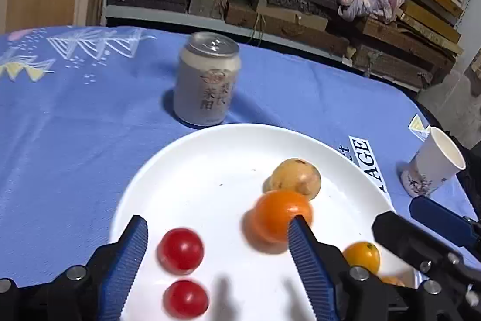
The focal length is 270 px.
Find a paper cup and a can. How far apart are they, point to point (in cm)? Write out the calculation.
Paper cup: at (438, 160), depth ≈ 24.6 cm
Can: at (210, 60), depth ≈ 24.2 cm
Difference in the image plane ≈ 29.4 cm
Depth difference = 24.6 − 24.2 = 0.4 cm
Total distance = √(difference in the image plane² + depth difference²) = √(29.4² + 0.4²) = 29.4 cm
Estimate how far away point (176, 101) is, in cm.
28.6
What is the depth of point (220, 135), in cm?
24.5
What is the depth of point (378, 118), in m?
0.400
